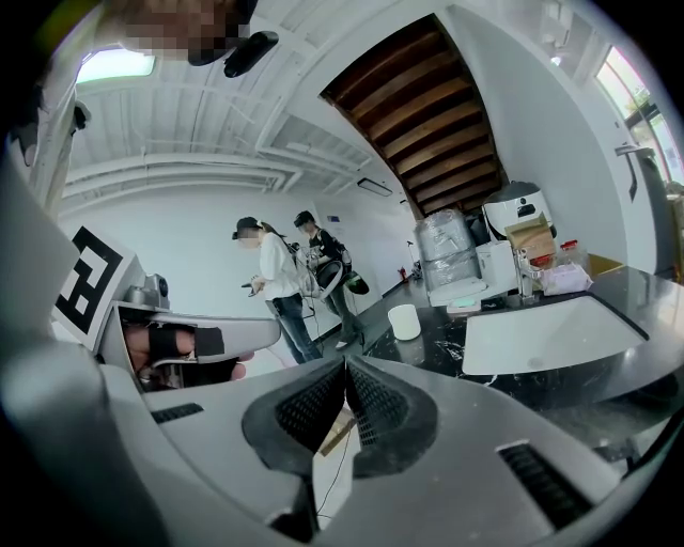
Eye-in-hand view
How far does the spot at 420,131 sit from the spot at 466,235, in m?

About 1.24 m

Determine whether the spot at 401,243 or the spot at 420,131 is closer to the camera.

The spot at 420,131

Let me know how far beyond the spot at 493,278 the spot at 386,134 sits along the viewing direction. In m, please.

About 0.52 m

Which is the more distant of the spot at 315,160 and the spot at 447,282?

The spot at 315,160

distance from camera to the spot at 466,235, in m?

About 1.31 m

